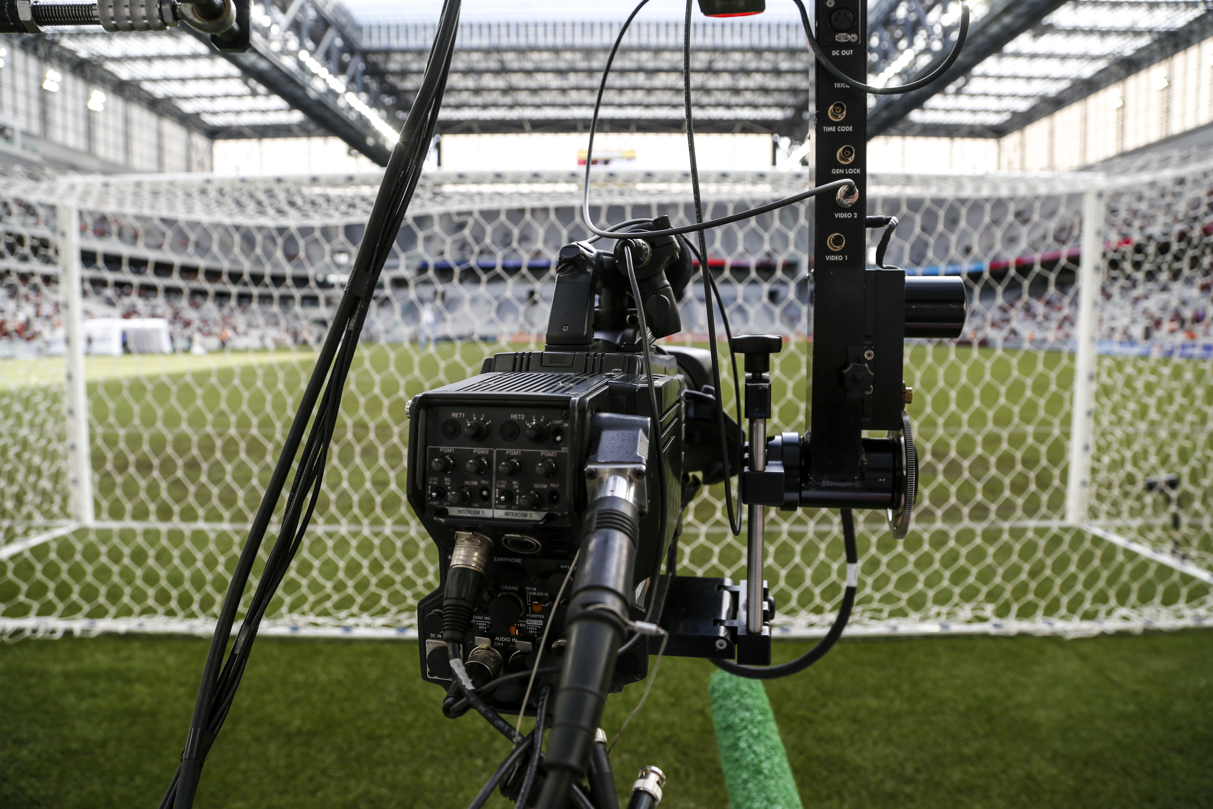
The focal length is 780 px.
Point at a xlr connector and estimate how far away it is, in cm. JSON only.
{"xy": [464, 584], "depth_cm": 49.8}
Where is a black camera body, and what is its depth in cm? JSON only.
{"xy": [541, 461], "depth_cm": 48.2}
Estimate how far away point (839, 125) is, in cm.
62.0
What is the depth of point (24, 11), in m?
0.515
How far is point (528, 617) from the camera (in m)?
0.527
